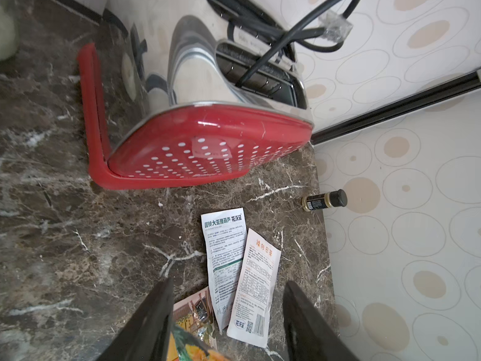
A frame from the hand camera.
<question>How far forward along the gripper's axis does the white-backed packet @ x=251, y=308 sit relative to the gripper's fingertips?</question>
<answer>0.168 m</answer>
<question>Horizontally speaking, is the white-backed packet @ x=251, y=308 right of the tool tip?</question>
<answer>yes</answer>
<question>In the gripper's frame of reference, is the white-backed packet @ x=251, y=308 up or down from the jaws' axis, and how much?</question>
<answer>down: 0.278 m</answer>
